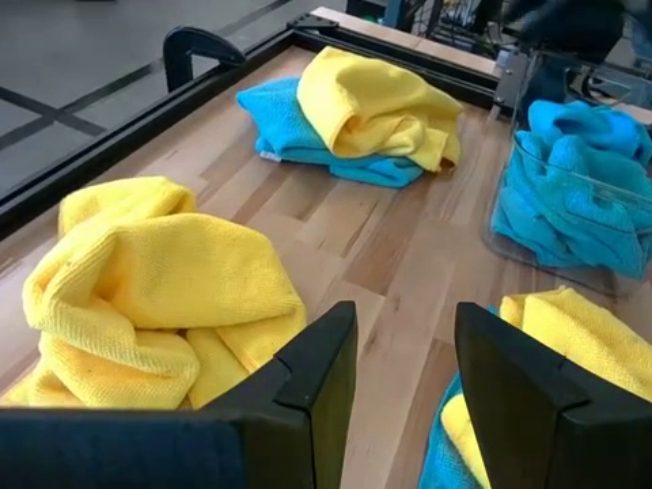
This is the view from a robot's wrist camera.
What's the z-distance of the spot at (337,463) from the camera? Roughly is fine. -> About 8 cm.
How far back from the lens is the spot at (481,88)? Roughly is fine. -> Estimated at 59 cm.
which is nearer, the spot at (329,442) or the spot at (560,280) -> Should be the spot at (329,442).
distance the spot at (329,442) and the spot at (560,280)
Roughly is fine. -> Approximately 37 cm.
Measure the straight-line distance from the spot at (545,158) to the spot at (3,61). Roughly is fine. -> I get 267 cm.
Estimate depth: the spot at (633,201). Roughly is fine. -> It's roughly 31 cm from the lens.
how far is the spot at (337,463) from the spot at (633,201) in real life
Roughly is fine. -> My estimate is 33 cm.
